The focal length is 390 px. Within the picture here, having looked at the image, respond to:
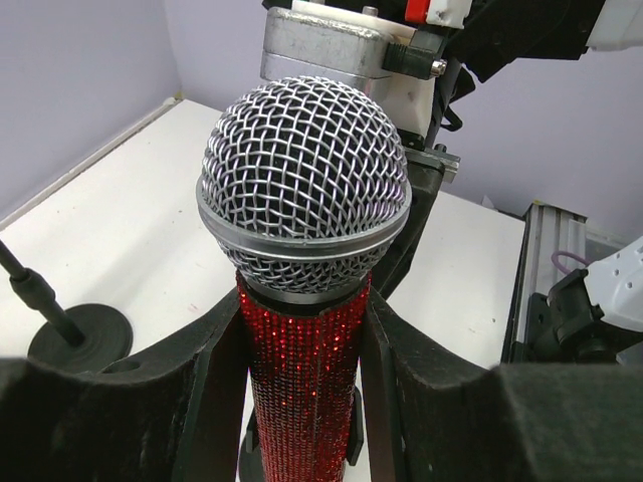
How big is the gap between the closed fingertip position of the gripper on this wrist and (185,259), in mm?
454

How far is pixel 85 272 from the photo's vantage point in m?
0.531

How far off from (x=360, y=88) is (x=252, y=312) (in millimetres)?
82

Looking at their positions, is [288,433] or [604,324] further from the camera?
[604,324]

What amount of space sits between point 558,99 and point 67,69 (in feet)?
2.415

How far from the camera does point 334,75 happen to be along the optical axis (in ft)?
0.430

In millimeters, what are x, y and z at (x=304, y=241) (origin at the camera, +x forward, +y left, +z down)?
(80, 4, -1)

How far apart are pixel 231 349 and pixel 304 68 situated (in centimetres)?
9.4

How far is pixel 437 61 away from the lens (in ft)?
0.444

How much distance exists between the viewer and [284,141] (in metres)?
0.080

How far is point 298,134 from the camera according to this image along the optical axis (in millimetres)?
80

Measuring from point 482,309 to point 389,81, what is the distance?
47.6 cm

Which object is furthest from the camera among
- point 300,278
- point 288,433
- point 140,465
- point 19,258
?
point 19,258

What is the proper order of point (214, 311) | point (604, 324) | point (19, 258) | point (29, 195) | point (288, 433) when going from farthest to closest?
point (29, 195) > point (19, 258) > point (604, 324) > point (288, 433) > point (214, 311)

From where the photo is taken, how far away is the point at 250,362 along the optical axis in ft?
0.414

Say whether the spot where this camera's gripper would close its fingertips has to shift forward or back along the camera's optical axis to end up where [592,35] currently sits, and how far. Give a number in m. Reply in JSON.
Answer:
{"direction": "forward", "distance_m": 0.044}

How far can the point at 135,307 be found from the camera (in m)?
0.505

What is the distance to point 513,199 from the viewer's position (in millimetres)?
709

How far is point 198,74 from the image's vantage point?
0.798 metres

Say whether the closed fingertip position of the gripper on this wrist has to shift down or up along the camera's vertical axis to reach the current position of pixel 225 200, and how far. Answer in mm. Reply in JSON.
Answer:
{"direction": "up", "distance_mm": 28}

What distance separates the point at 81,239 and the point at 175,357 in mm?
581

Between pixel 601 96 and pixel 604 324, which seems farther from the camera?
pixel 601 96

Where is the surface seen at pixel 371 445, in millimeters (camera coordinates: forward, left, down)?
(112, -13, 57)

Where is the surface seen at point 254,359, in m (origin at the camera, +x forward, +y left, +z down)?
(0.122, 0.022, 0.035)

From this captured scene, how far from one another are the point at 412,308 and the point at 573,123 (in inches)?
14.55

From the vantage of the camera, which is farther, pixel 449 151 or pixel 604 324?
pixel 449 151

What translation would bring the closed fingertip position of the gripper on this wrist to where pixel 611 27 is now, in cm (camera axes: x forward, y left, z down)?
(4.1, -14.6, -12.5)
